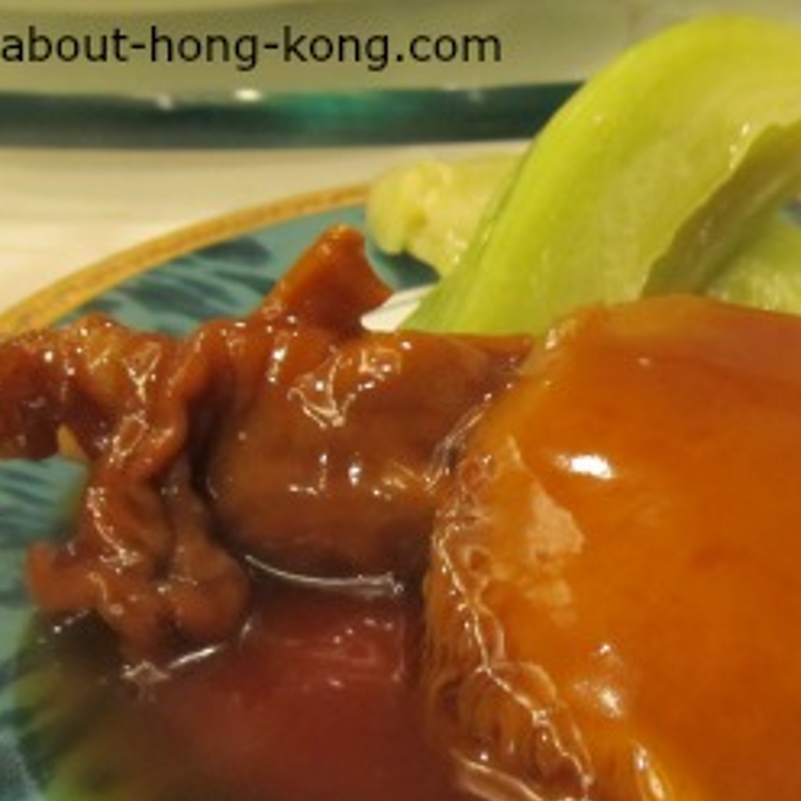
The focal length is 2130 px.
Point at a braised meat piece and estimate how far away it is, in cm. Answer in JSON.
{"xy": [237, 450], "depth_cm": 27.9}
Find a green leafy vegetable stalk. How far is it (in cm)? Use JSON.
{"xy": [673, 192], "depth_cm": 32.1}
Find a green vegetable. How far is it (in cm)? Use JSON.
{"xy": [744, 279], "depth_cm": 34.1}
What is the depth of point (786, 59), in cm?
33.5
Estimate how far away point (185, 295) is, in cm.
34.6
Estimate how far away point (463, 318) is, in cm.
31.6
